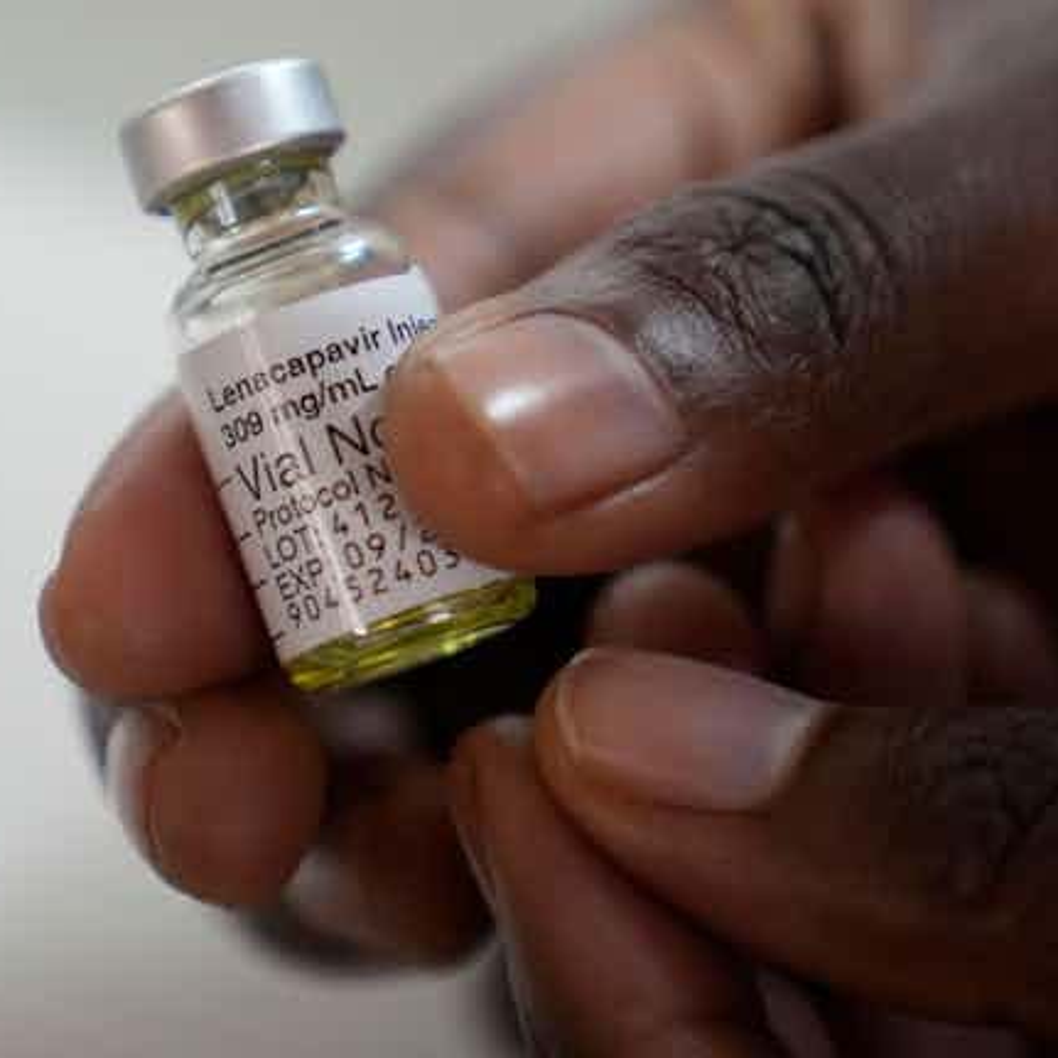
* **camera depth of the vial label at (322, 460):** 16.2 centimeters
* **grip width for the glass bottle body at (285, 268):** 1.5 centimeters
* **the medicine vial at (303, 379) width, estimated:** 1.5 centimeters
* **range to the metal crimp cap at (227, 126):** 16.5 centimeters
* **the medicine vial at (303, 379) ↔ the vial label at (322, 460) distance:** 0.5 centimeters
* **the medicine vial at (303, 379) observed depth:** 16.2 centimeters
